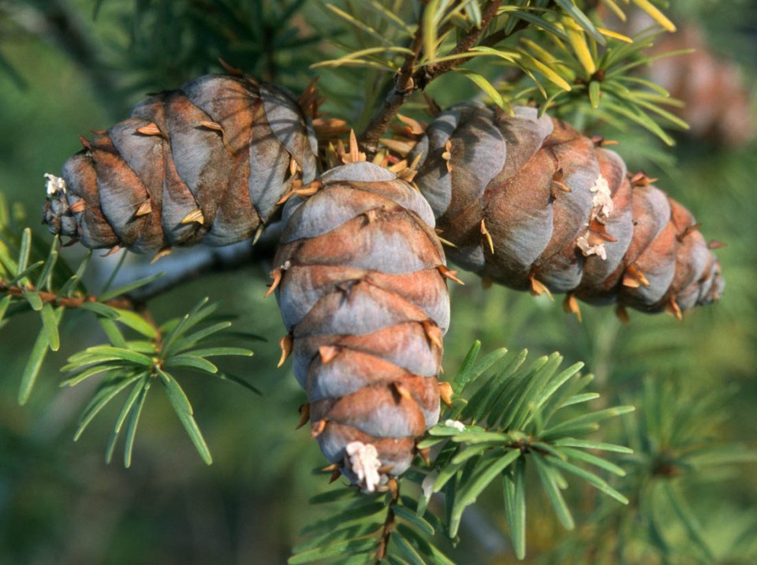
What is the length of the hanging pine cone seen at column 363, row 316 at its widest or tallest, whichever is longer? Maybe 5.0 centimetres.
will need to grip the hanging pine cone seen at column 363, row 316, how wide is it Best guess: 2.5 centimetres.
